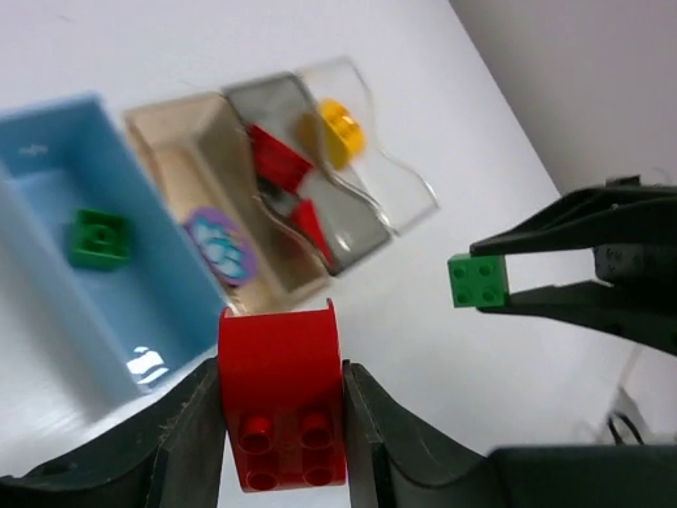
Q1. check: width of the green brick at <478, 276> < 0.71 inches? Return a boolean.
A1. false

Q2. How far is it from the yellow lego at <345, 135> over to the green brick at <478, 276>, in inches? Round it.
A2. 8 inches

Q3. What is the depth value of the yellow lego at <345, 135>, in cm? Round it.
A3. 46 centimeters

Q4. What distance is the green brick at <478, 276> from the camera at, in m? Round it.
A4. 0.31 meters

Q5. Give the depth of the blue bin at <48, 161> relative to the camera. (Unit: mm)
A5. 331 millimeters

